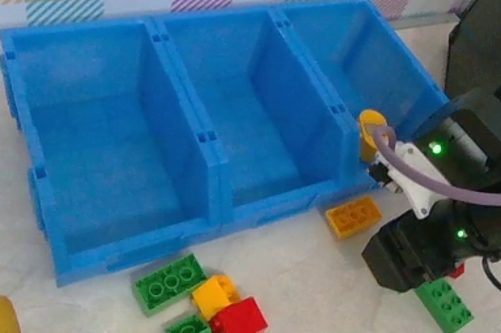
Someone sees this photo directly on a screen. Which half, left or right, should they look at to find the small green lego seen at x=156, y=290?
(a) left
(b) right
a

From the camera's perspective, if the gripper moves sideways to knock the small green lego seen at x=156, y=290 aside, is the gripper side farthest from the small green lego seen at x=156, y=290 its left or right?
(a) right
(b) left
a

